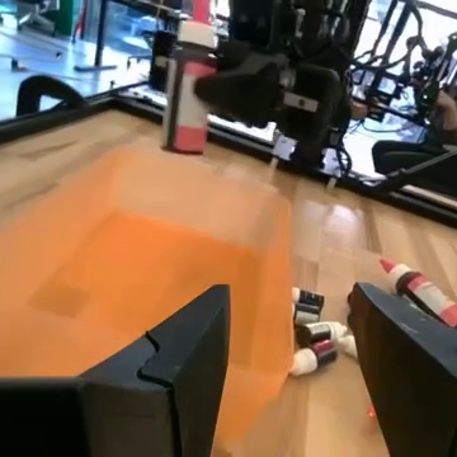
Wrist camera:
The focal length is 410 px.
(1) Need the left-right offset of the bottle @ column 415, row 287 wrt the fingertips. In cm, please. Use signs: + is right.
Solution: 15.5
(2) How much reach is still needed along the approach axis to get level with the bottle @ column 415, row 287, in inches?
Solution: 11.3
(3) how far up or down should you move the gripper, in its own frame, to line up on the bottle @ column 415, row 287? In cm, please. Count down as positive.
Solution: 14.5
